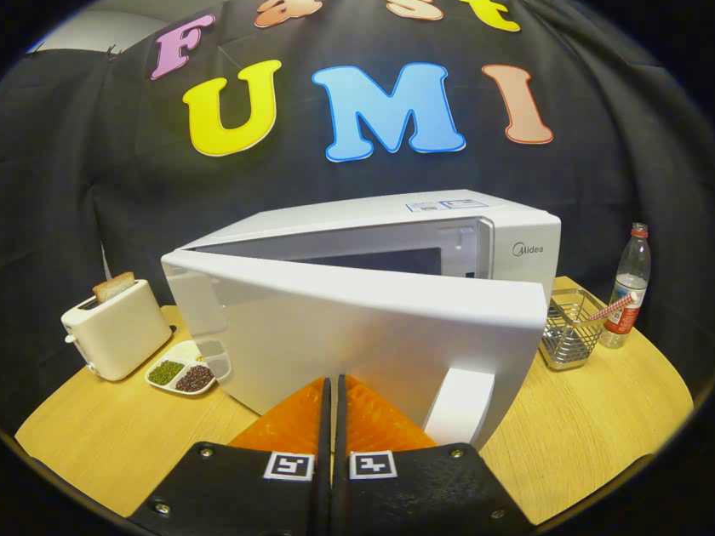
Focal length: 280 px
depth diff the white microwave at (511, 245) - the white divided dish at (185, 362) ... -20.8cm
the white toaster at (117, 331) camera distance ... 35.5cm
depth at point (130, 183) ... 60.4cm
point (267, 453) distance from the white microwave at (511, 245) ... 22.2cm
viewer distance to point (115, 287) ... 38.2cm
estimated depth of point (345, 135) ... 58.6cm
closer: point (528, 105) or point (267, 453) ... point (267, 453)
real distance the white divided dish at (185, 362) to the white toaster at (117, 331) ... 15.3cm
